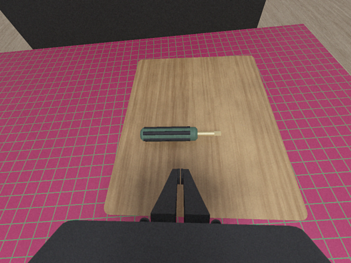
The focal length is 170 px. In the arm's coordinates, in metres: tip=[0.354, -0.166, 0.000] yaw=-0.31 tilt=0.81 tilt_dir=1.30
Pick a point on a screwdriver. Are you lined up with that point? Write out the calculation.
Screwdriver: at (173, 134)
Going straight down, the gripper lands at: (182, 185)
Offset right in the picture ≈ -0.011 m
Offset up in the picture ≈ 0.063 m
Picture right, in the arm's axes = (cos(yaw), sin(yaw)) = (cos(-0.31), sin(-0.31)) = (0.952, -0.305)
Picture up, in the arm's axes = (-sin(yaw), cos(yaw)) = (0.305, 0.952)
Move = offset right × picture right + offset up × picture up = -0.011 × (0.952, -0.305) + 0.063 × (0.305, 0.952) = (0.009, 0.063) m
Goal = tip + move = (0.354, -0.166) + (0.009, 0.063) = (0.363, -0.103) m
Distance to move = √(0.009² + 0.063²) = 0.064 m
Lined up (within 0.02 m)? 0.064 ≥ 0.02, so no
